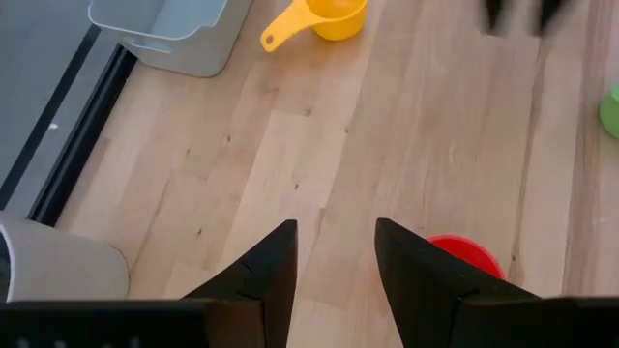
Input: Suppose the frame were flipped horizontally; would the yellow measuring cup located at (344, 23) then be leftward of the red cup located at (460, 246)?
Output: No.
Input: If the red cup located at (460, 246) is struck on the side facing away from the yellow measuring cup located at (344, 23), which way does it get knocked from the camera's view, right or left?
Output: Left.
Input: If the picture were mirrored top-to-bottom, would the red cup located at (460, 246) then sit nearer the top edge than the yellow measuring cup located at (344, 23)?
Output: Yes.
